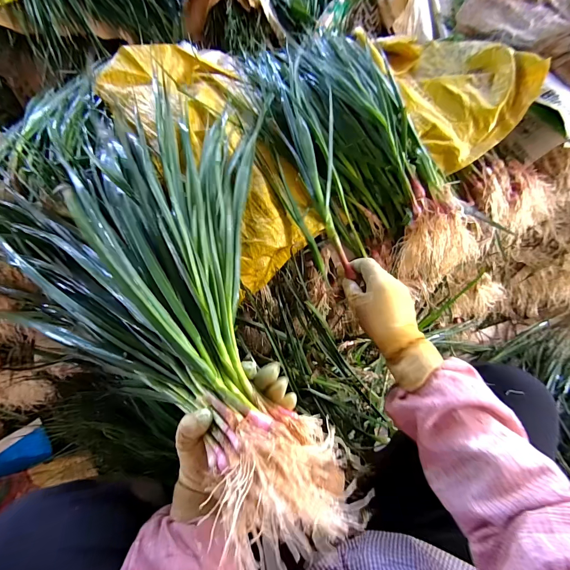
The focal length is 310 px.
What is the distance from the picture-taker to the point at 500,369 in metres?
0.415

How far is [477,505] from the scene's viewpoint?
0.281 meters

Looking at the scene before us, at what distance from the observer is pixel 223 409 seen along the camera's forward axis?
0.286 m

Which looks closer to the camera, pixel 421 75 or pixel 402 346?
pixel 402 346

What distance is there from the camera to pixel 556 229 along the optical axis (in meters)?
0.636

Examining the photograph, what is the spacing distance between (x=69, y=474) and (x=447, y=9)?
1517mm

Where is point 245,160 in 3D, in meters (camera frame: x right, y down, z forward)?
(-0.063, -0.201, 0.501)

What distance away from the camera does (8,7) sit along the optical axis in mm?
668

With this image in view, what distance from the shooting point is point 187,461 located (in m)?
0.312

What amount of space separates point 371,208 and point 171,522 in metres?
0.494

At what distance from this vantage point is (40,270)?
0.407 m

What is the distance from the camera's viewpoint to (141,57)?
571 millimetres

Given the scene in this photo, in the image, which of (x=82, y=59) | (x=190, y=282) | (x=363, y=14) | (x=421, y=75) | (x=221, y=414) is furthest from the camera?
(x=363, y=14)

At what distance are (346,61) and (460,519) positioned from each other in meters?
0.694

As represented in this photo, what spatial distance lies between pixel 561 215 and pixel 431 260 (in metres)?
0.363

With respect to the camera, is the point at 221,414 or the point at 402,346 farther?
the point at 402,346

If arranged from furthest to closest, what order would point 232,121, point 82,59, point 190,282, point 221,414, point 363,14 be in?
point 363,14 → point 82,59 → point 232,121 → point 190,282 → point 221,414

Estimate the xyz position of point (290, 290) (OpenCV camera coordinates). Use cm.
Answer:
(0.9, 0.9, 53.2)

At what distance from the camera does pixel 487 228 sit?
0.561 m

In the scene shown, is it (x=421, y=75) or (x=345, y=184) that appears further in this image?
(x=421, y=75)

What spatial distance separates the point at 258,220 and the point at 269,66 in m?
0.361

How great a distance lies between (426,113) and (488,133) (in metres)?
0.114

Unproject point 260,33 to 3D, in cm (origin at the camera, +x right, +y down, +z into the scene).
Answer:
(-6.4, -65.3, 80.1)
